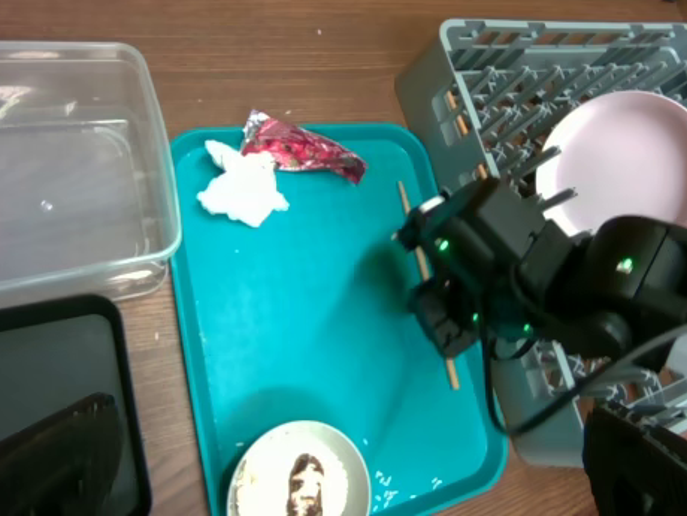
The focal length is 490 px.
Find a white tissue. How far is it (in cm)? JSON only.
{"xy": [242, 195], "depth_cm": 47.0}
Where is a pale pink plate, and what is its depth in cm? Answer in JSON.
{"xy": [633, 162], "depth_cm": 54.1}
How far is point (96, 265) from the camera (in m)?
0.339
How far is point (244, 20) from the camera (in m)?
0.566
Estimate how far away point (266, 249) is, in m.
0.491
